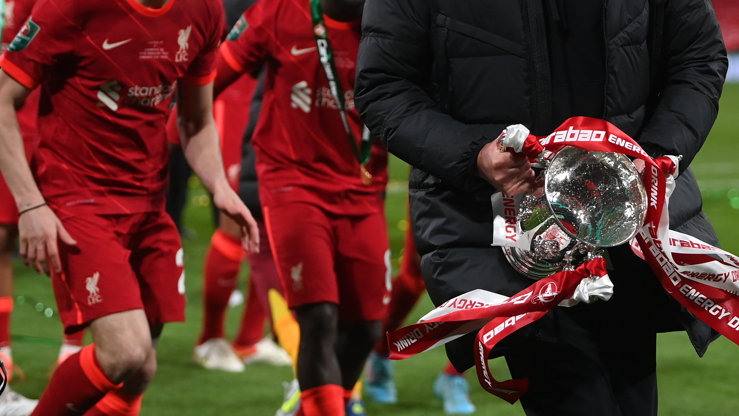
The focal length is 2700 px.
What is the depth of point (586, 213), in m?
5.426
